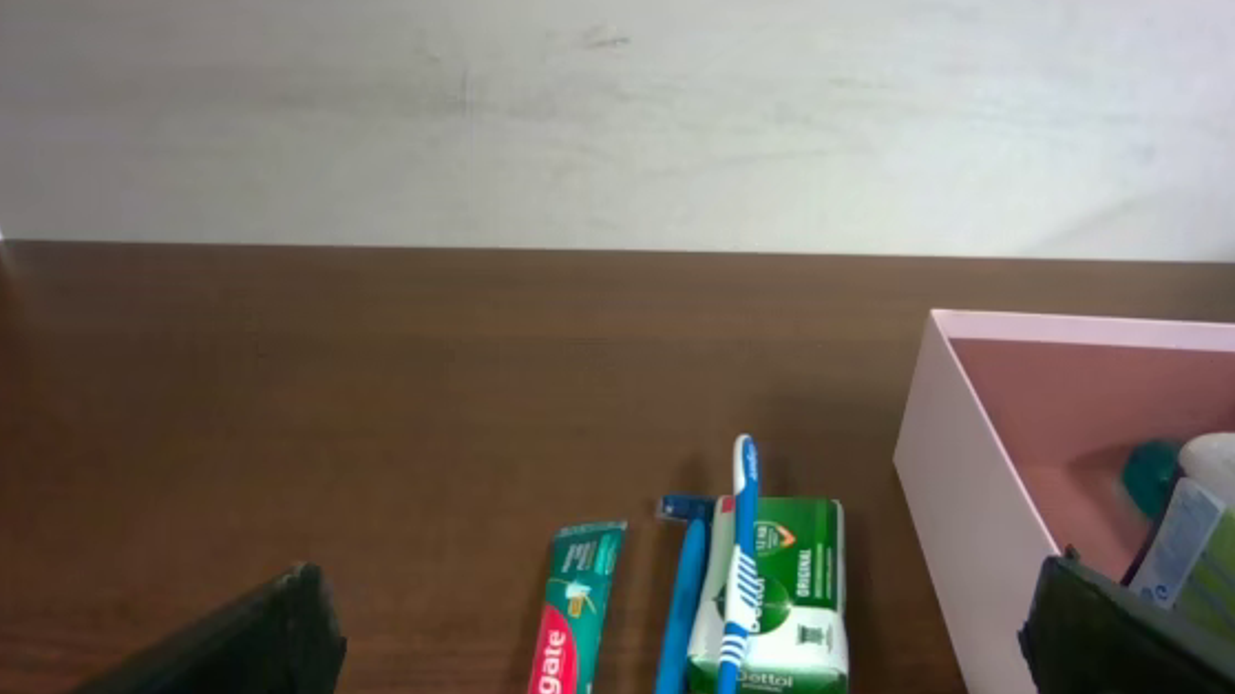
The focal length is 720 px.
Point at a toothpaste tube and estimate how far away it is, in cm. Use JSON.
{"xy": [586, 544], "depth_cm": 31.1}
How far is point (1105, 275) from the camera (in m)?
0.621
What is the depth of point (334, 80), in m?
0.543
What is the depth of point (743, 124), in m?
0.572
